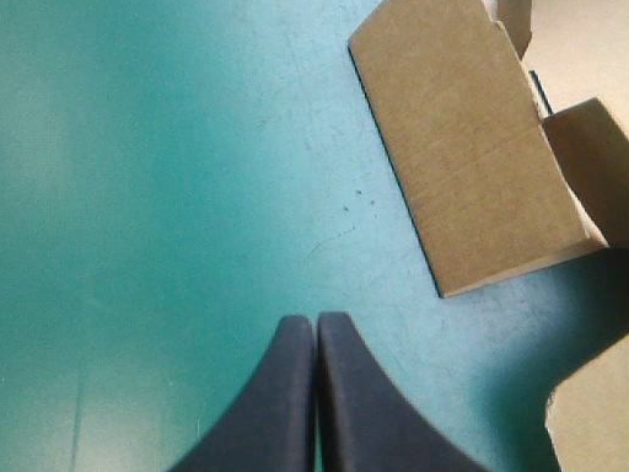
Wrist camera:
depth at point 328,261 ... 36.2 centimeters
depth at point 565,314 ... 35.2 centimeters
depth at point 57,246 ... 36.9 centimeters
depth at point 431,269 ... 36.1 centimeters
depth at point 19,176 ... 37.9 centimeters
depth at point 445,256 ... 34.6 centimeters
